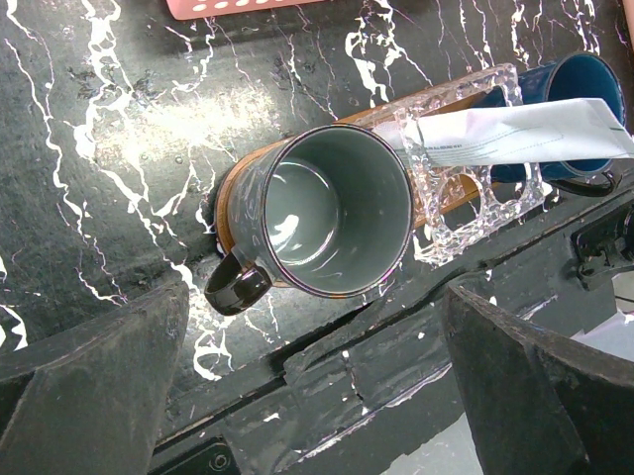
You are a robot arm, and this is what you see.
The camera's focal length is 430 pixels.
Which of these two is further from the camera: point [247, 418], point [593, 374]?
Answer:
Point [247, 418] lies farther out.
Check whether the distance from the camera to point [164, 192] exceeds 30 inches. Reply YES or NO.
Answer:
NO
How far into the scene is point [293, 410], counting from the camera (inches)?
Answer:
13.3 inches.
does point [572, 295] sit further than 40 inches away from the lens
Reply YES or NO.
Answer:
NO
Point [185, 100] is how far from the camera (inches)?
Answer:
It's roughly 11.7 inches from the lens.
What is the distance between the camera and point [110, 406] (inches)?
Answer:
3.7 inches or so.
